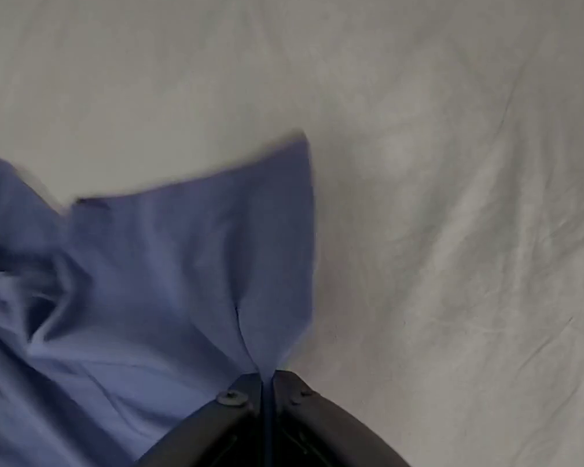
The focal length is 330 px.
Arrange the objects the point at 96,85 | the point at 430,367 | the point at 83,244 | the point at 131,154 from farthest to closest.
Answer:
the point at 96,85, the point at 131,154, the point at 83,244, the point at 430,367

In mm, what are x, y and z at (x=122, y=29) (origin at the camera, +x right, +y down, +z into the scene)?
(-161, -199, 250)

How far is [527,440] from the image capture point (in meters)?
0.146

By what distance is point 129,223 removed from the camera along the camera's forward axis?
0.188 m

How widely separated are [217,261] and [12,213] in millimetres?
178

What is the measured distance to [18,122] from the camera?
226 millimetres

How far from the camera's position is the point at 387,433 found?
6.11 inches

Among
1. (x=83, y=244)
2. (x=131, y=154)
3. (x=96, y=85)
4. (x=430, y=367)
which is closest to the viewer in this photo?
(x=430, y=367)

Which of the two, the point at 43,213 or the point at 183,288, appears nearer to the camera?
the point at 183,288

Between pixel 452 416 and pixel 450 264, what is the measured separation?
0.089 meters

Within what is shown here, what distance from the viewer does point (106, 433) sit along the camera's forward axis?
159 millimetres

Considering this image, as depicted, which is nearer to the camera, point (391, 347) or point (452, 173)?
point (391, 347)

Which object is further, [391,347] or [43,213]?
[43,213]

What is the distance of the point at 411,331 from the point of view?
0.171m

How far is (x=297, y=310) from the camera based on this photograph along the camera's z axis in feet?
0.561

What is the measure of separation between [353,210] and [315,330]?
0.236 feet

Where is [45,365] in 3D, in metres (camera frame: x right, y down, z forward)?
(-0.160, 0.087, 0.163)

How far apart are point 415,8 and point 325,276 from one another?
25.4 centimetres

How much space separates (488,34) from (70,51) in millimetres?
404

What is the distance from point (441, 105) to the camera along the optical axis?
0.210m

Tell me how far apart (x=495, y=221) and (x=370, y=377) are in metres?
0.124

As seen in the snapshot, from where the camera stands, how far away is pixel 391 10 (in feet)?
0.787

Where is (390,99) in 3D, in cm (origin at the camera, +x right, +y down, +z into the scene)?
(7.0, -9.4, 21.2)
